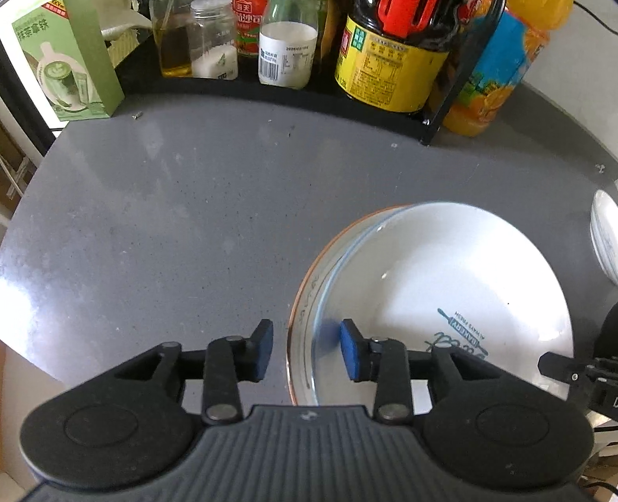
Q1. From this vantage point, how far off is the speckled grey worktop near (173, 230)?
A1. 215 millimeters.

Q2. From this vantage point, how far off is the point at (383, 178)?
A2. 259 millimeters.

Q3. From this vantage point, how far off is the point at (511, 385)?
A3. 60 millimeters.

